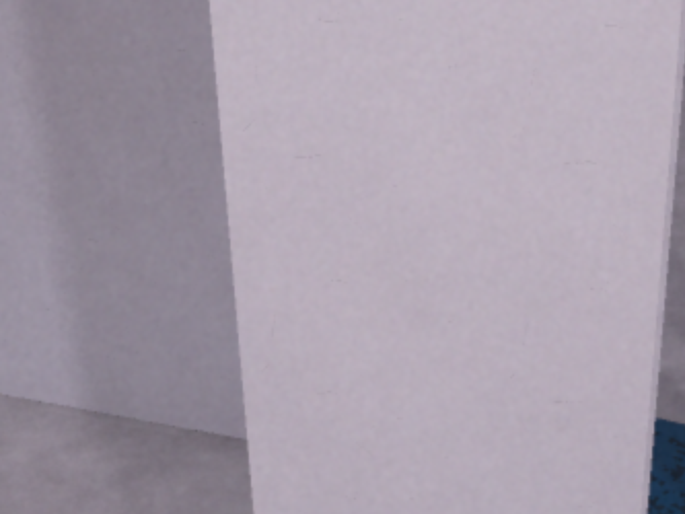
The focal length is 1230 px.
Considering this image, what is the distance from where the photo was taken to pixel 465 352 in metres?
0.49

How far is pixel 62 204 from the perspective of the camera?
0.97 m

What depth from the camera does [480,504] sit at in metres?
0.52

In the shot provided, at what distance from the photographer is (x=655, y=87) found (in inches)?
17.31

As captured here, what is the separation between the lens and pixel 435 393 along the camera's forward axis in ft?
1.64
